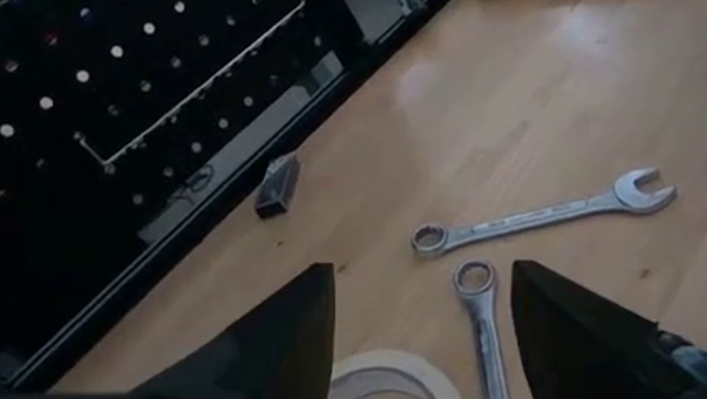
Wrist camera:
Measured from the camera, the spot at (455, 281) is 28.7 centimetres away.
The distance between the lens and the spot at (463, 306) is 27.8 centimetres.
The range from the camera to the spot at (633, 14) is 41.1 centimetres.
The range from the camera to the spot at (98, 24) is 40.9 centimetres.
